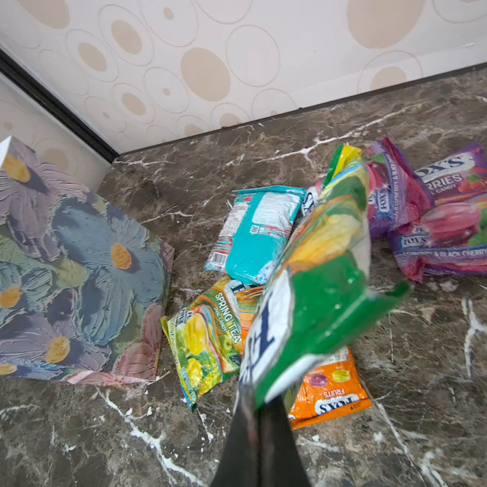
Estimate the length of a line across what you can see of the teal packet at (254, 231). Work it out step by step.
Real size ≈ 14.9 cm
Endpoints: (236, 278), (272, 186)
Size in the image = √((272 − 236)² + (278 − 186)²) = 99 px
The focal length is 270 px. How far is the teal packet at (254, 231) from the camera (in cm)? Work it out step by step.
Distance from the camera = focal length × real size / size in the image = 270 × 14.9 / 99 = 40.6 cm
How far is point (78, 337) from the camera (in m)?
0.31
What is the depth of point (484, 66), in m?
0.40
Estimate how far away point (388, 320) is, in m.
0.30
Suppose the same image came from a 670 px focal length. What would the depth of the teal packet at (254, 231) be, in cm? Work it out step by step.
Distance from the camera = focal length × real size / size in the image = 670 × 14.9 / 99 = 100.8 cm
